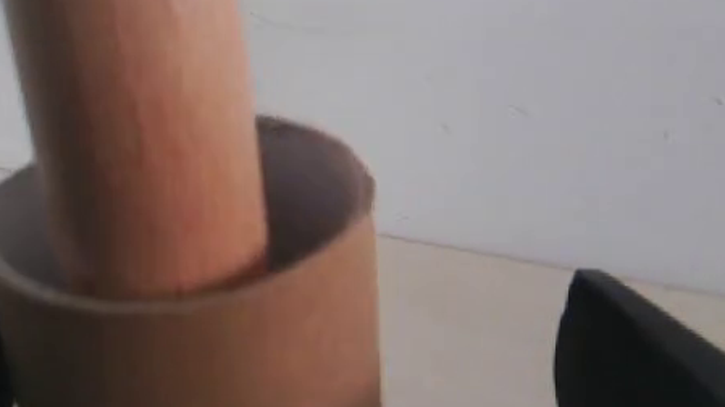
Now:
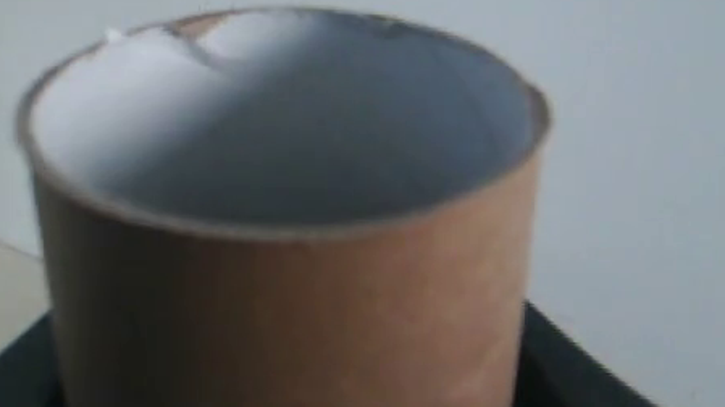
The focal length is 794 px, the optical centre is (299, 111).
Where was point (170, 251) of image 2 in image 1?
on the gripper
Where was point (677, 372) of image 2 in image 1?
[642, 117]
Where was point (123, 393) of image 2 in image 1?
on the gripper
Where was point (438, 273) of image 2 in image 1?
moved
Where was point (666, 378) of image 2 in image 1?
[632, 127]
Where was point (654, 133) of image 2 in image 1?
out of view
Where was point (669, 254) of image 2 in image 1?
out of view
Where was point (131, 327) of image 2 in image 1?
on the gripper
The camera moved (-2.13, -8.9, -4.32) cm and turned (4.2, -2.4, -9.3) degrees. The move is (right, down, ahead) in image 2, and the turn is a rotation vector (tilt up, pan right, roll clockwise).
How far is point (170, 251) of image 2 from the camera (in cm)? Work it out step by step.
Match in image 1: it moves with the camera, so can't triangulate
Depth ≈ 6.6 cm
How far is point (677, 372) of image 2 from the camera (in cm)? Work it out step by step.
Match in image 1: (642, 117)
Lens distortion: small
Corrected for the turn = (642, 117) rotated by (-4.2, 2.4, 9.3) degrees = (674, 235)
Disparity in y = 235 − 372 = -137 px
Pixels from centre = 235 − 111 = 124 px
Depth = (focal length × move down − pixels from centre × move ahead) ÷ disparity = (794 × (-8.9) − 124 × (-4.32)) ÷ (-137) = (-7066.6 − (-535.68)) ÷ (-137) = -6530.92 ÷ (-137) = 47.7 cm
